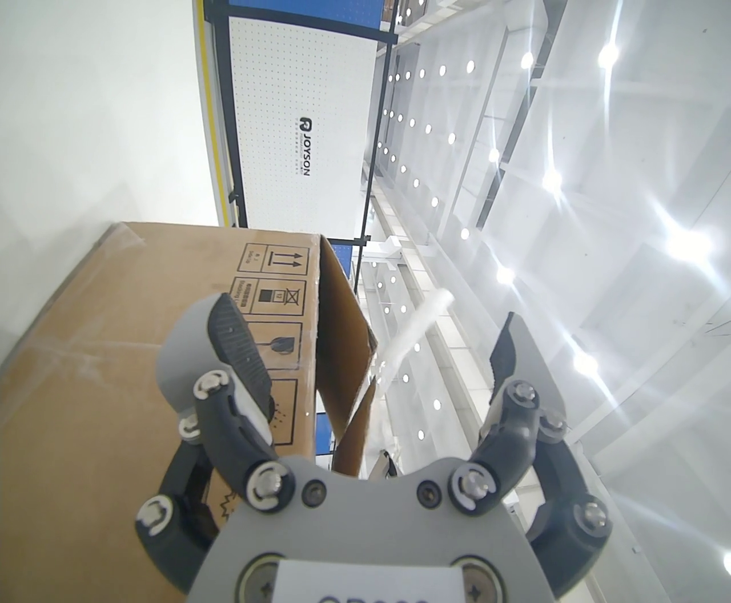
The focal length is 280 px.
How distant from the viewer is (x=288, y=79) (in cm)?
175.0

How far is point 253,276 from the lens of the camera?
188 mm

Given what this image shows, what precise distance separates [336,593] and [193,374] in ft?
0.220

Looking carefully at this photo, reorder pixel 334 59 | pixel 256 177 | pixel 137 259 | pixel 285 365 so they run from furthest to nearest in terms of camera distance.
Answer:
pixel 256 177
pixel 334 59
pixel 137 259
pixel 285 365

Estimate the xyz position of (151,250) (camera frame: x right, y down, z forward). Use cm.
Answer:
(-15.7, -3.6, 18.7)

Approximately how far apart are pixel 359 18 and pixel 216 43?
3.001ft

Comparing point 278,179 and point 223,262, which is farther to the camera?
point 278,179

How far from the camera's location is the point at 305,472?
6.2 cm

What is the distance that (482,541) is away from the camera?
0.050 metres

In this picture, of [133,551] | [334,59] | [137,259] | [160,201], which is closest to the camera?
[133,551]

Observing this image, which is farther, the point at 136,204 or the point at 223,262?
the point at 136,204

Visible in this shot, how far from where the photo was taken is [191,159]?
0.322 m

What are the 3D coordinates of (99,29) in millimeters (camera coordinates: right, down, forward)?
(-191, -190, 161)

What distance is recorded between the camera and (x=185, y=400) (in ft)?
0.261

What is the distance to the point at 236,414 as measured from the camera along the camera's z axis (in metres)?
0.075

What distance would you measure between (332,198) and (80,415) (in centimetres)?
236.5

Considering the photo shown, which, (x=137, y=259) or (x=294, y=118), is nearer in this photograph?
(x=137, y=259)

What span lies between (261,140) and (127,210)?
2.148 meters

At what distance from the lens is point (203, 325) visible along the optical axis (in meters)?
0.090

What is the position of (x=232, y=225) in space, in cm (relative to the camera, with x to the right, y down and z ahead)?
(-118.5, -64.8, 226.2)

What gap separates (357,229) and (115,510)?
254.7 cm

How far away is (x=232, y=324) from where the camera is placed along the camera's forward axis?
0.105 metres

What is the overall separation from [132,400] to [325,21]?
2.315 metres
